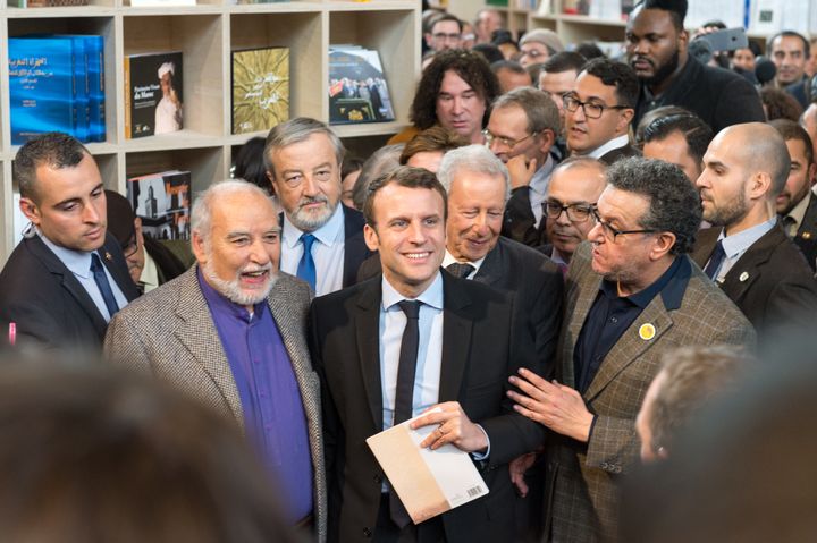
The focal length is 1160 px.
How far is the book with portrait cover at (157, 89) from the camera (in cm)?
470.7
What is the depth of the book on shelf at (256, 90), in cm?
498.4
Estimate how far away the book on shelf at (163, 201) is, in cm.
479.7
